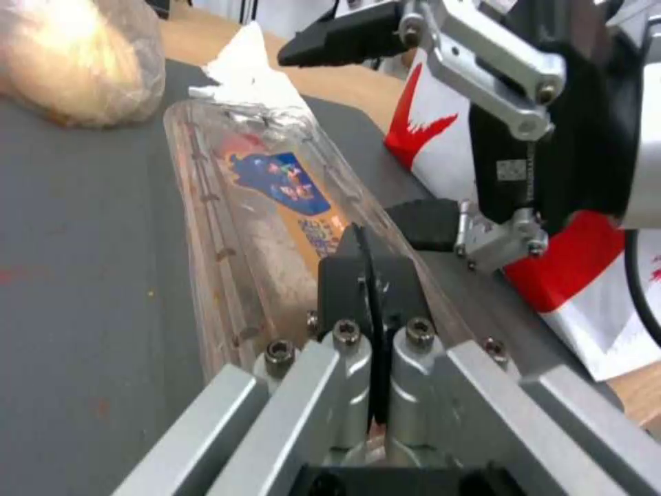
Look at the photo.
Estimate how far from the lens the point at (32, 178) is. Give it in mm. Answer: approximately 176 millimetres
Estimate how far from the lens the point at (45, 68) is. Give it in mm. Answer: approximately 201 millimetres
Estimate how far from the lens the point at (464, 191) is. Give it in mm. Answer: approximately 300 millimetres
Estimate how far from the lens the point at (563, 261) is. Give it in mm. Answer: approximately 229 millimetres
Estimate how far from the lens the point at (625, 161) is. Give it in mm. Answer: approximately 105 millimetres
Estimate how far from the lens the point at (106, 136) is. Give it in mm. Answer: approximately 224 millimetres
